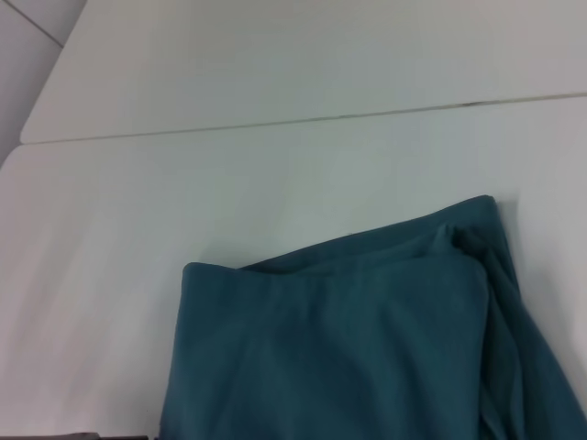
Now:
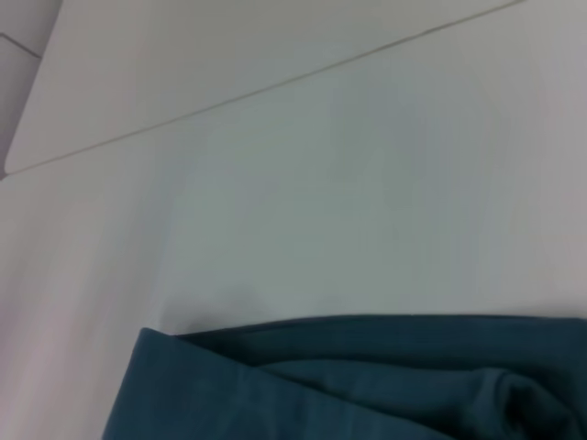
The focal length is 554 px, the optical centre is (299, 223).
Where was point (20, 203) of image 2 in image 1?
[31, 174]
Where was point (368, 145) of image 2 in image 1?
[288, 189]
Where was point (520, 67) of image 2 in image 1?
[384, 159]
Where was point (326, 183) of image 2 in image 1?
[258, 210]
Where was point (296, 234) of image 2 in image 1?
[232, 241]
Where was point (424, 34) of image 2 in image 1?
[339, 118]
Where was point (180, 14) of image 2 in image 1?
[181, 46]
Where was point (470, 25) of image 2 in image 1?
[365, 121]
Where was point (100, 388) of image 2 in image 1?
[81, 327]
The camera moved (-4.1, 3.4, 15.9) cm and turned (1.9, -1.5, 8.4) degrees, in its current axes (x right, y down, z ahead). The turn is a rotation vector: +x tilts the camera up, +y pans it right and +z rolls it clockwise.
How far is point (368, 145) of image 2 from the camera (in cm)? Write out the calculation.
In image 1: (288, 189)
Lens distortion: small
Without the rotation = (288, 189) rotated by (-1.9, 1.5, -8.4) degrees = (299, 208)
Shift in x = 299 − 368 = -69 px
Pixels from centre = 299 − 299 = 0 px
Depth = (focal length × move right − pixels from centre × move ahead) ÷ shift = (554 × (-4.1) − 0 × 15.9) ÷ (-69) = (-2271.4 − 0) ÷ (-69) = -2271.4 ÷ (-69) = 32.9 cm
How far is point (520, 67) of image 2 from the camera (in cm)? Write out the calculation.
In image 1: (384, 159)
Lens distortion: small
Without the rotation = (384, 159) rotated by (-1.9, 1.5, -8.4) degrees = (390, 164)
Shift in x = 390 − 520 = -130 px
Pixels from centre = 390 − 299 = 91 px
Depth = (focal length × move right − pixels from centre × move ahead) ÷ shift = (554 × (-4.1) − 91 × 15.9) ÷ (-130) = (-2271.4 − 1446.9) ÷ (-130) = -3718.3 ÷ (-130) = 28.6 cm
